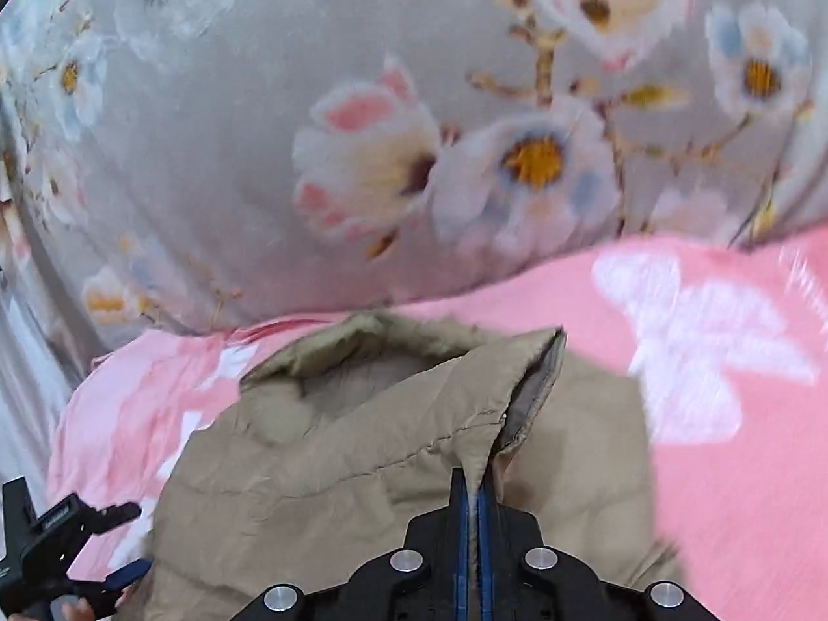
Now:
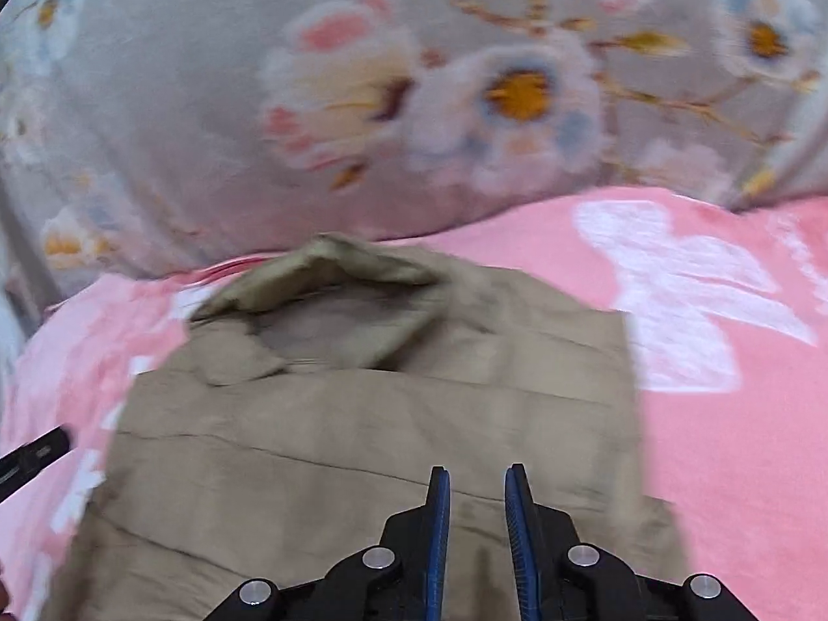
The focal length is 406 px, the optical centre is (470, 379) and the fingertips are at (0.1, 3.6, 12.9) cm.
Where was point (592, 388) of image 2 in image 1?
[609, 441]
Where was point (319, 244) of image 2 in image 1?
[359, 320]
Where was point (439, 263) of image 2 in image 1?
[470, 333]
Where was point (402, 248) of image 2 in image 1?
[435, 319]
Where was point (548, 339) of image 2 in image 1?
[570, 397]
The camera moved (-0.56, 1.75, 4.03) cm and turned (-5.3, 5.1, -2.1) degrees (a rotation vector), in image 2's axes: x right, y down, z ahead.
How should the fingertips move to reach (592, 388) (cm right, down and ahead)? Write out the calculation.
In image 1: (609, 441)
Lens distortion: too large to triangulate
Depth: about 23.0 cm
Right of the camera: about 7.2 cm
Down from the camera: about 0.5 cm
Offset = (right, down, depth) - fingertips = (7.2, 0.5, 23.0) - (0.1, 3.6, 12.9) = (7.1, -3.1, 10.1) cm
Between the fingers? no
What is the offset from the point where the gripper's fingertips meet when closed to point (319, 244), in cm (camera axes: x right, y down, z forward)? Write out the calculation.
In image 1: (359, 320)
Lens distortion: too large to triangulate
Depth: about 28.9 cm
Right of the camera: about -11.8 cm
Down from the camera: about -10.5 cm
Offset = (right, down, depth) - fingertips = (-11.8, -10.5, 28.9) - (0.1, 3.6, 12.9) = (-11.9, -14.1, 16.0) cm
Between the fingers? no
